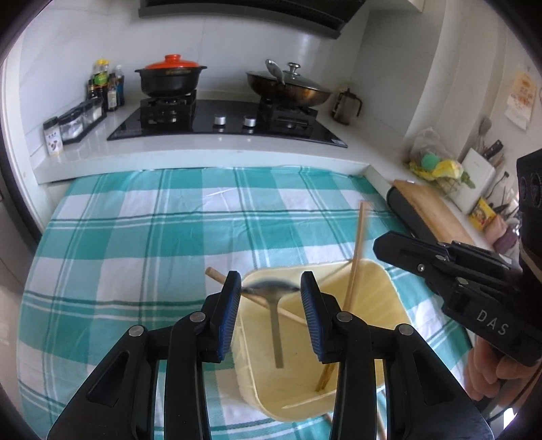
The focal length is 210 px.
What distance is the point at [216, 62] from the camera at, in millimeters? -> 711 millimeters
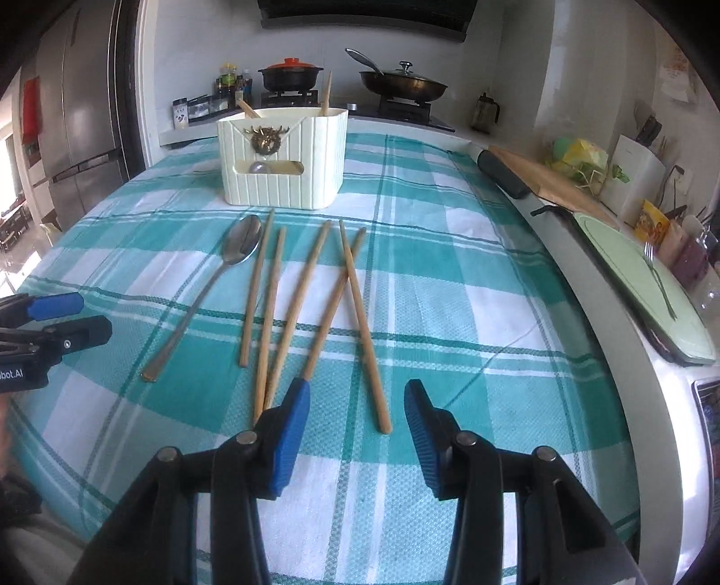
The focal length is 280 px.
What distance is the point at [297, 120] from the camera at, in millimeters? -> 252 millimeters
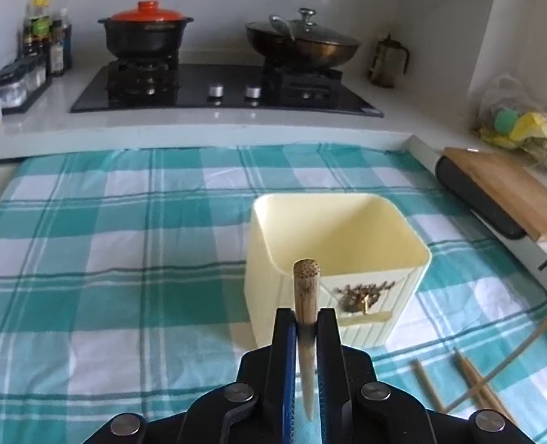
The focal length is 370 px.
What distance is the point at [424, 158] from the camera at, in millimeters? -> 791 millimeters
